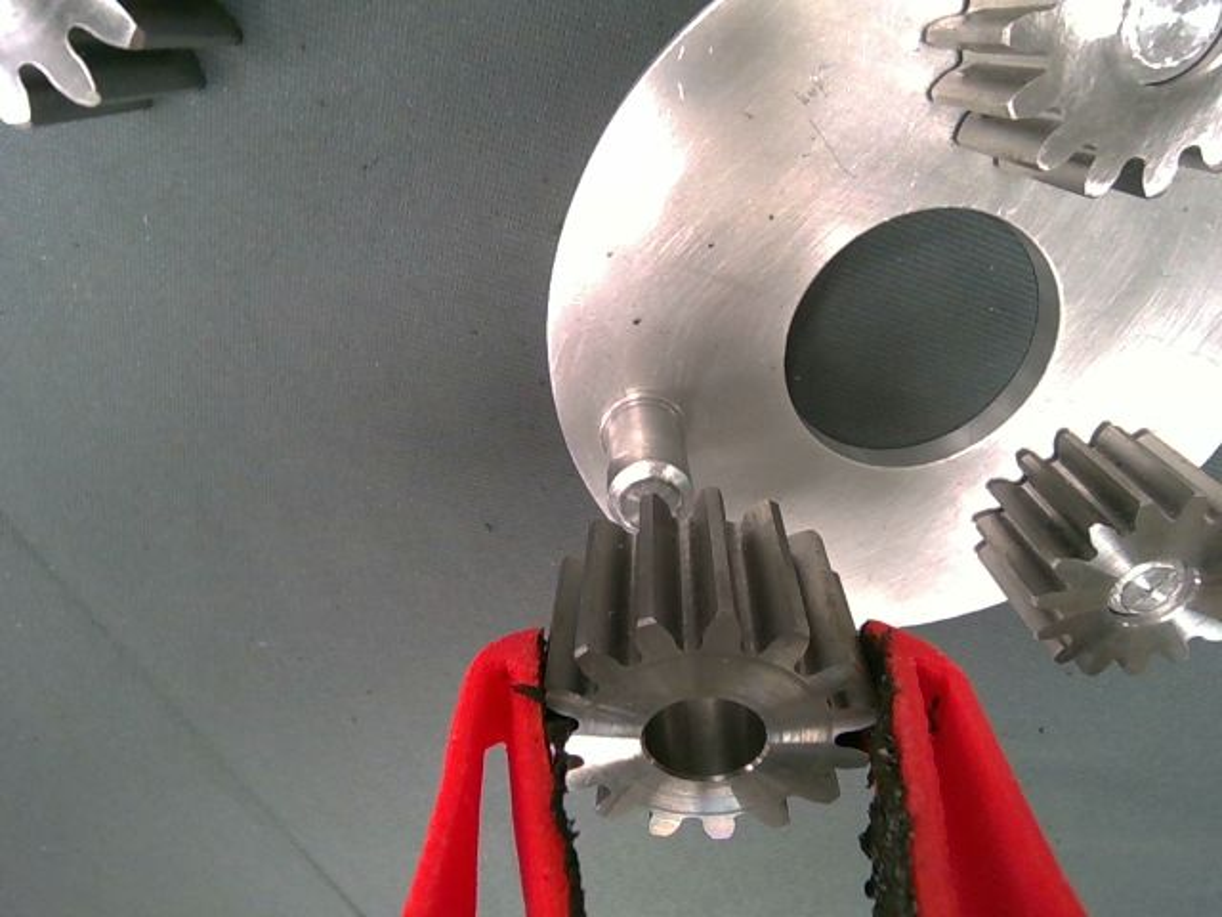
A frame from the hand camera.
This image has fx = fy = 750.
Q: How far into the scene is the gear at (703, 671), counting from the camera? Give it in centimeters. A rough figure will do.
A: 8 centimeters from the camera.
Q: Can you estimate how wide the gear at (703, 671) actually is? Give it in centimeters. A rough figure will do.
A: 4 centimeters or so.
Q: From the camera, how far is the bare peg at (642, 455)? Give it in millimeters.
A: That's 124 millimeters.
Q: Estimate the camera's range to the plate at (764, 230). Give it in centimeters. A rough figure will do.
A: Around 13 centimeters.
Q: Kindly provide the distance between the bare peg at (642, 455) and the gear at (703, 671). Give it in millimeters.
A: About 49 millimeters apart.
